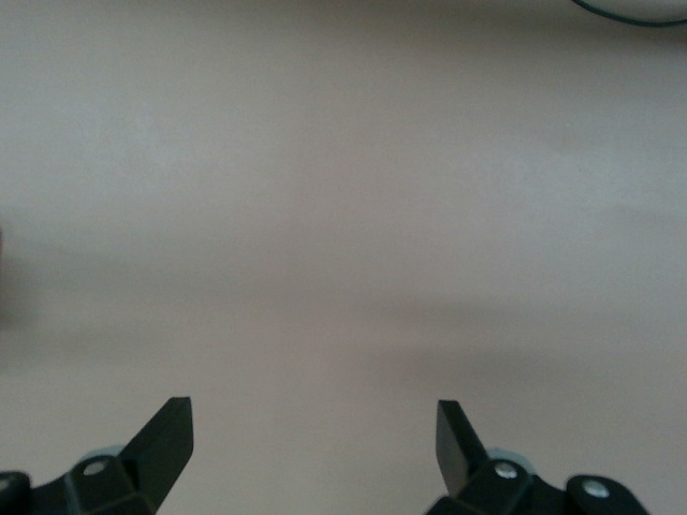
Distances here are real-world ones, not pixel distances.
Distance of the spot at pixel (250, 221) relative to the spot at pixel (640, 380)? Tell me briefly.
~60.4 centimetres
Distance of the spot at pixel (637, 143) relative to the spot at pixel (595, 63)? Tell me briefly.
Somewhere around 12.2 centimetres.
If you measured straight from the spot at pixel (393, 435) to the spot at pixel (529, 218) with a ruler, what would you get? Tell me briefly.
Close to 35.6 centimetres.
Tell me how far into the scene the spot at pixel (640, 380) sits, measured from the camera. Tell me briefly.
Depth: 60.4 centimetres.
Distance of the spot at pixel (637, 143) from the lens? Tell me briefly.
About 56.2 centimetres.
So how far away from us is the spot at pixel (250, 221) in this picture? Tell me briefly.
53.5 centimetres.
